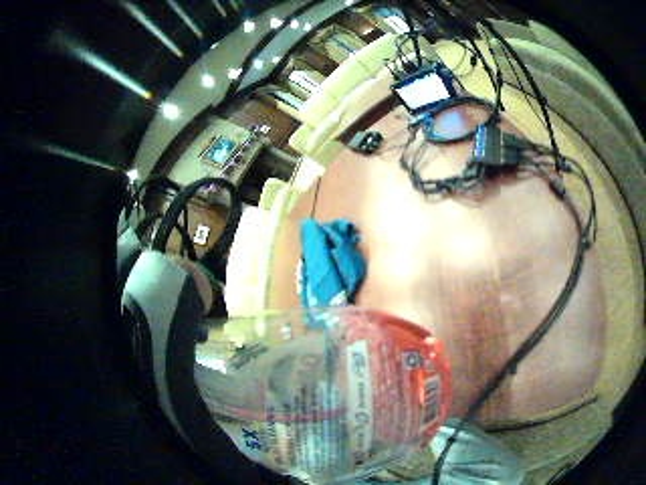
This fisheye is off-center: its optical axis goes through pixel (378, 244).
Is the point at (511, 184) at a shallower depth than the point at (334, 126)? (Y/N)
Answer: Y
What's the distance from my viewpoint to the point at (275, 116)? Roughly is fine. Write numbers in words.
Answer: ninety-six inches
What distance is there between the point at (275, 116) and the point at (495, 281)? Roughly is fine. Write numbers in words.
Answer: one hundred seventy-six inches
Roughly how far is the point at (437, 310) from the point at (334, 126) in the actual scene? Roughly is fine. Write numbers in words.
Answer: sixty-seven inches
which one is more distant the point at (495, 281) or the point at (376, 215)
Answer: the point at (376, 215)
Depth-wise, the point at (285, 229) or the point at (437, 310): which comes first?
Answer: the point at (437, 310)
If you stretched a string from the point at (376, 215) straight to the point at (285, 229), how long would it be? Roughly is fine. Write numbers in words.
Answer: twenty-four inches
